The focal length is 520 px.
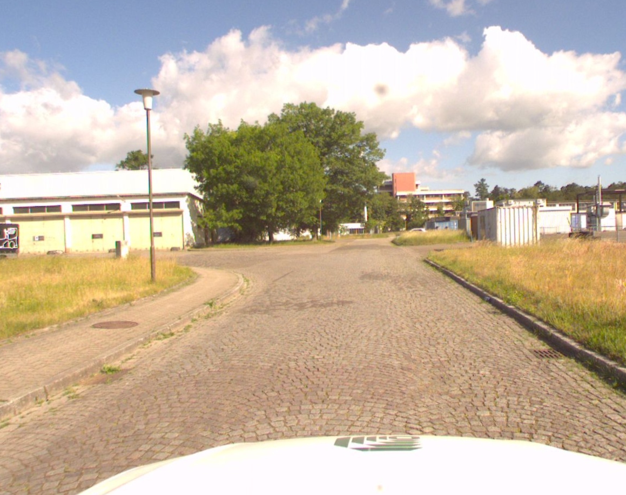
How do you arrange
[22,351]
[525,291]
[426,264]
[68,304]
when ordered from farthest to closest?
1. [426,264]
2. [68,304]
3. [525,291]
4. [22,351]

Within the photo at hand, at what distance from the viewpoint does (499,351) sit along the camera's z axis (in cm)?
660

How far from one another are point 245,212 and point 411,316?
146 ft

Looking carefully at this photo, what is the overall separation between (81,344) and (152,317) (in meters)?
2.30

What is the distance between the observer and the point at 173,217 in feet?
178

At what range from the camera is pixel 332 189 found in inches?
2527

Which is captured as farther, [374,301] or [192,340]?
[374,301]

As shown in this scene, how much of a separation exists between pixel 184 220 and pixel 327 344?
48636mm

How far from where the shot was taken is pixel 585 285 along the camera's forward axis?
9.38 m

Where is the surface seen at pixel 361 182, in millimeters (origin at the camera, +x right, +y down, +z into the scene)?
(6118, -7891, 63418)

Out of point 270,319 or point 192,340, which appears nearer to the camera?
point 192,340

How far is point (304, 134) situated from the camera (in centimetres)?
6304

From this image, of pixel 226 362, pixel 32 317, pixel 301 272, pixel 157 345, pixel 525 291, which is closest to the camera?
pixel 226 362

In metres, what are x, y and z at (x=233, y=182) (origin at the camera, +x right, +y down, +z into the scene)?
(-7.45, -6.28, 51.85)

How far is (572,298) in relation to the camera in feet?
26.3

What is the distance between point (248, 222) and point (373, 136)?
65.3ft

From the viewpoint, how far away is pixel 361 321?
8.79m

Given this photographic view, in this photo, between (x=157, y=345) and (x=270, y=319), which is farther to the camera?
(x=270, y=319)

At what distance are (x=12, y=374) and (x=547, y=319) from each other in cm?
713

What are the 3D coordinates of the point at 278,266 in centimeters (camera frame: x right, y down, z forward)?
(-143, 84, 2402)

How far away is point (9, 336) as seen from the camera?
26.9ft

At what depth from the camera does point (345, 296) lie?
11938mm

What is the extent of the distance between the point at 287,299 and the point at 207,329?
3134mm
